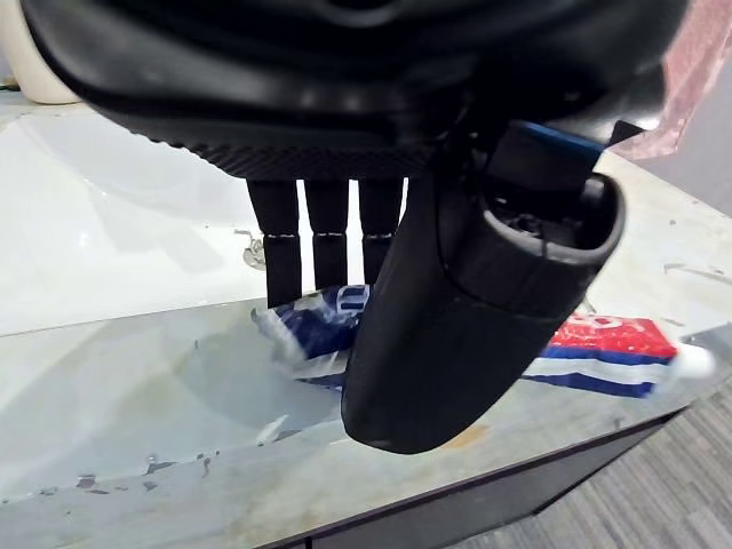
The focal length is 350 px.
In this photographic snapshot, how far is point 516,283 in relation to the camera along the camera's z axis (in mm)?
50

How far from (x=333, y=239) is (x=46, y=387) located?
13.3 centimetres

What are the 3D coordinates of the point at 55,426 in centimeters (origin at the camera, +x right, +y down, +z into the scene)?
(-12.6, 5.3, 13.3)

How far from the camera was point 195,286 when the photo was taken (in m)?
0.407

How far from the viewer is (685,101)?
63.0 centimetres

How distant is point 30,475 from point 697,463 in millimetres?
1305

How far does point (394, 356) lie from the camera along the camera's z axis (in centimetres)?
6.6

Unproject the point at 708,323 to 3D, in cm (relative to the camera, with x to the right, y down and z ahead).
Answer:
(19.0, 2.1, 20.5)

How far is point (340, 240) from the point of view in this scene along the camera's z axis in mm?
134

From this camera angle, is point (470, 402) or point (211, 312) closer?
point (470, 402)

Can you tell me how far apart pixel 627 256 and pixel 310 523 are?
0.280 m

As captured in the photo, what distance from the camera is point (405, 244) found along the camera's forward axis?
0.060m

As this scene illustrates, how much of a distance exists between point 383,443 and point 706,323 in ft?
0.737

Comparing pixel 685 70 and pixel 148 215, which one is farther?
pixel 685 70

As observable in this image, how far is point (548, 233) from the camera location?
0.051 metres

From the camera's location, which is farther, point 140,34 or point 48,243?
point 48,243

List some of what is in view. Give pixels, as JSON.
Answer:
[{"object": "tube", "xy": [606, 344]}]

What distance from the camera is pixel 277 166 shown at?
71 mm
